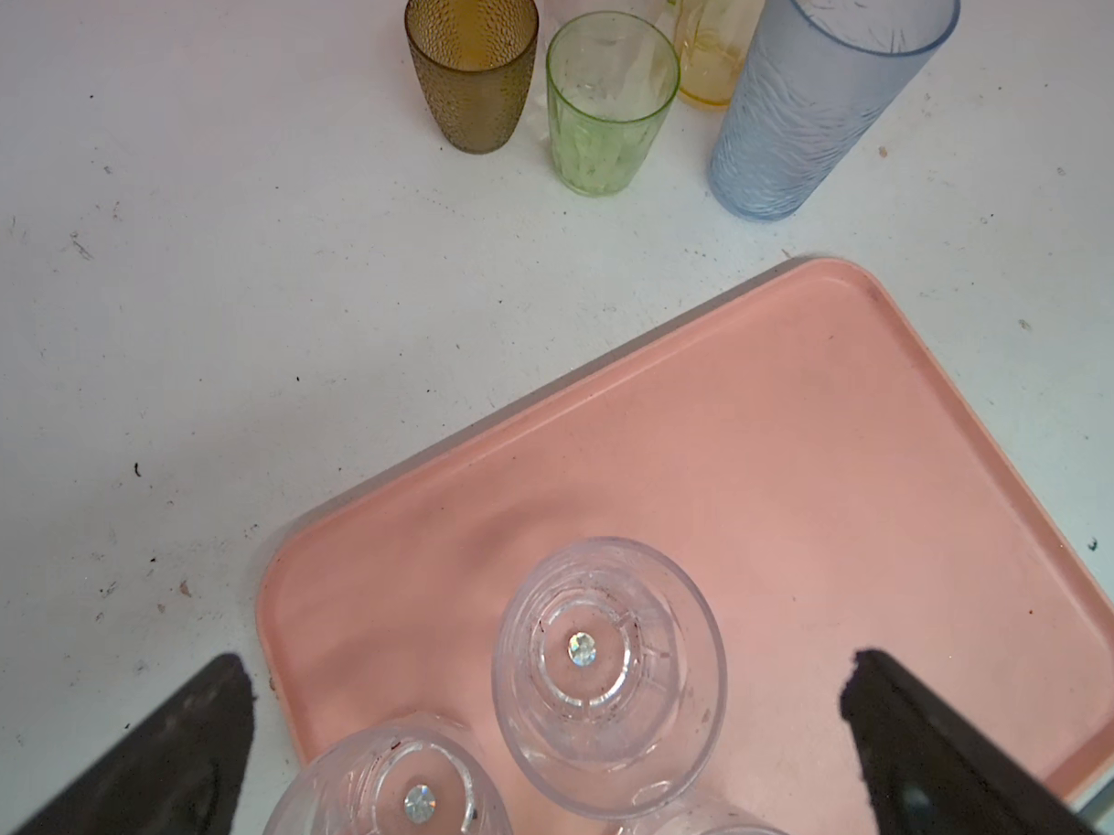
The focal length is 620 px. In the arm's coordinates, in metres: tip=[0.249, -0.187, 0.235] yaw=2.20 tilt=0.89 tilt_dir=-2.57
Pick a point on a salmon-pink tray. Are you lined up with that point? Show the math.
Salmon-pink tray: pixel (778, 446)
Spot straight below the gripper: (511, 659)
Error right in the image ≈ 0.147 m
Error up in the image ≈ 0.098 m
Image right, in the arm's axes = (cos(yaw), sin(yaw)) = (cos(2.20), sin(2.20)) = (-0.589, 0.808)
Image up, in the arm's axes = (-sin(yaw), cos(yaw)) = (-0.808, -0.589)
Move = error right × image right + error up × image up = 0.147 × (-0.589, 0.808) + 0.098 × (-0.808, -0.589) = (-0.166, 0.061) m
Target = tip + move = (0.249, -0.187) + (-0.166, 0.061) = (0.083, -0.126) m
Length of the move = √((-0.166)² + 0.061²) = 0.177 m
Lined up (within 0.02 m)? 0.177 ≥ 0.02, so no
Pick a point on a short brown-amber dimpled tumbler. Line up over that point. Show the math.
Short brown-amber dimpled tumbler: pixel (474, 12)
Spot straight below the gripper: (511, 659)
Error right in the image ≈ -0.029 m
Error up in the image ≈ 0.329 m
Image right, in the arm's axes = (cos(yaw), sin(yaw)) = (cos(2.20), sin(2.20)) = (-0.589, 0.808)
Image up, in the arm's axes = (-sin(yaw), cos(yaw)) = (-0.808, -0.589)
Move = error right × image right + error up × image up = -0.029 × (-0.589, 0.808) + 0.329 × (-0.808, -0.589) = (-0.249, -0.217) m
Target = tip + move = (0.249, -0.187) + (-0.249, -0.217) = (0.000, -0.404) m
Length of the move = √((-0.249)² + (-0.217)²) = 0.330 m
Lined up before moving (within 0.02 m)? 0.330 ≥ 0.02, so no
